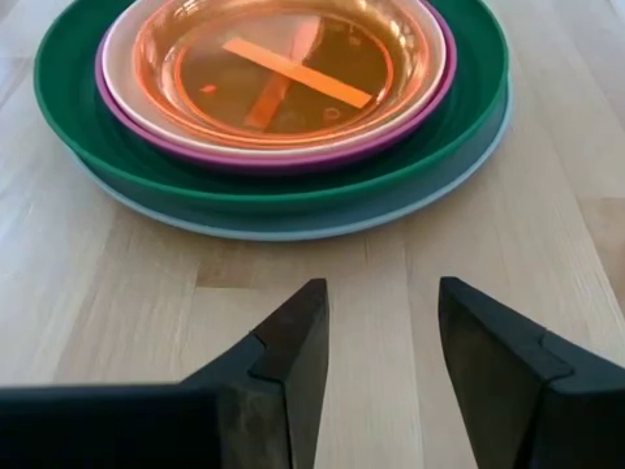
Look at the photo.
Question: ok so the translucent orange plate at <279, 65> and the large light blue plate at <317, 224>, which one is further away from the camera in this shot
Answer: the translucent orange plate

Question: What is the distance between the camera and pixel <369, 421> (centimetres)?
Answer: 15.2 cm

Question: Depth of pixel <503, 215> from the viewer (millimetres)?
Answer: 204 mm

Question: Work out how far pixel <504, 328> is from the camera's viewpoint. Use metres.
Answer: 0.073 m

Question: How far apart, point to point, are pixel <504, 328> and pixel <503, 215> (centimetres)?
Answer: 14.6 cm

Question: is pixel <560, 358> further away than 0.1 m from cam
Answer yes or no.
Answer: no

